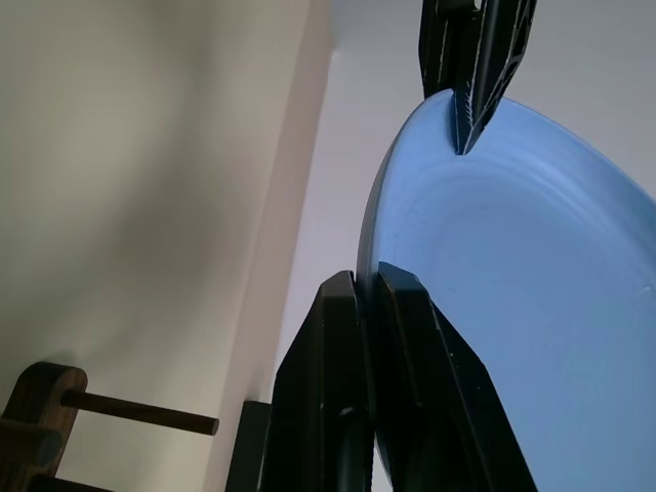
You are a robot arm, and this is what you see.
the depth at point (442, 71)? (in meters) Reply in plain English. -> From where the picture was taken, point (442, 71) is about 0.137 m away.
Depth reading at point (456, 151)? (in meters) Reply in plain English. -> Seen from the camera, point (456, 151) lies at a depth of 0.153 m.
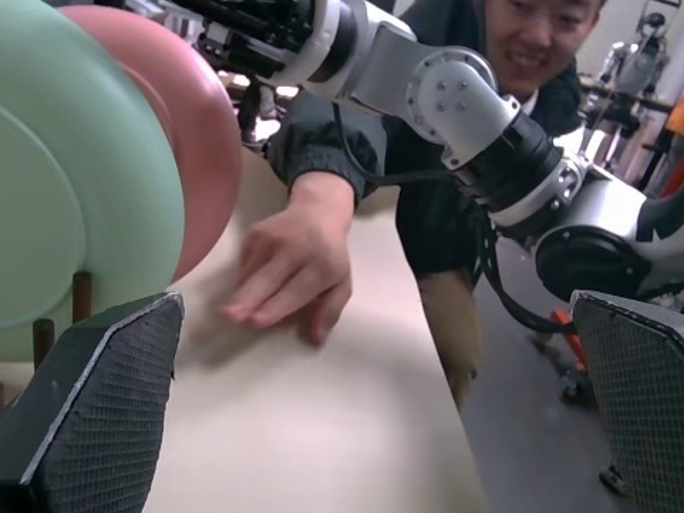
the depth at point (305, 442)? (in meters) Reply in plain English. -> From where the picture was taken, point (305, 442) is about 0.326 m away.
Depth reading at point (644, 253)? (in meters) Reply in plain English. -> Seen from the camera, point (644, 253) lies at a depth of 0.343 m.
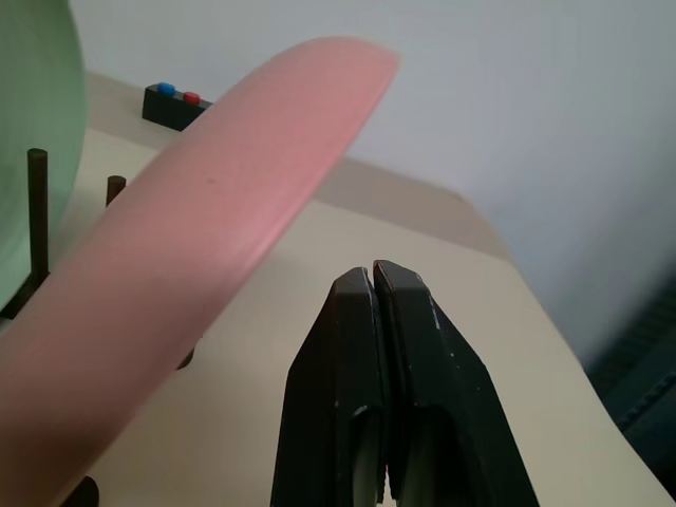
the depth at point (198, 191)? (in meters) Reply in plain English. -> From where the picture was taken, point (198, 191) is about 0.083 m away.
Depth reading at point (389, 338)? (in meters) Reply in plain English. -> Seen from the camera, point (389, 338) lies at a depth of 0.070 m.
